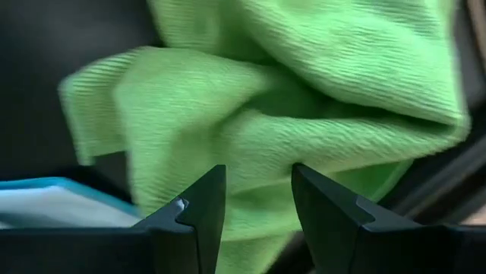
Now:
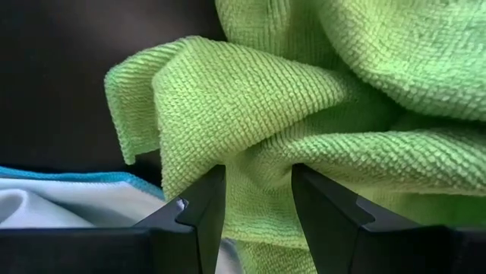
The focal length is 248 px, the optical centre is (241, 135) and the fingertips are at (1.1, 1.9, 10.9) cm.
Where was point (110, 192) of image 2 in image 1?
[42, 197]
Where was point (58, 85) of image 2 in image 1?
out of view
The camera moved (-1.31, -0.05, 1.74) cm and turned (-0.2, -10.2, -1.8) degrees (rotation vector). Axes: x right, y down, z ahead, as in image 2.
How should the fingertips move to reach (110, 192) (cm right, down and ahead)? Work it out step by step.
Same point in image 1: (42, 197)
Lens distortion: small
Without the rotation = (42, 197) rotated by (0.2, 10.2, 1.8) degrees = (105, 184)
Parallax in y = 184 - 192 = -8 px, too small to triangulate
Depth ~ 13.2 cm
Right of the camera = (x - centre x) * depth / focal length = (110 - 241) * 13.2 / 248 = -7.0 cm
Down from the camera = (y - centre y) * depth / focal length = (192 - 135) * 13.2 / 248 = 3.0 cm
From the fingertips = (right, down, depth) - fingertips = (-7.0, 3.0, 13.2) - (1.1, 1.9, 10.9) = (-8.1, 1.1, 2.3) cm
Is that point where the fingertips would close? no
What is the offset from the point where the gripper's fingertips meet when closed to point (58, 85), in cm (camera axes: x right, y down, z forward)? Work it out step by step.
Same point in image 1: out of view, so can't triangulate
Depth ~ 12.1 cm
Right of the camera ~ -9.1 cm
Down from the camera ~ -2.5 cm
From the fingertips = (right, down, depth) - fingertips = (-9.1, -2.5, 12.1) - (1.1, 1.9, 10.9) = (-10.2, -4.4, 1.2) cm
Is that point where the fingertips would close? no
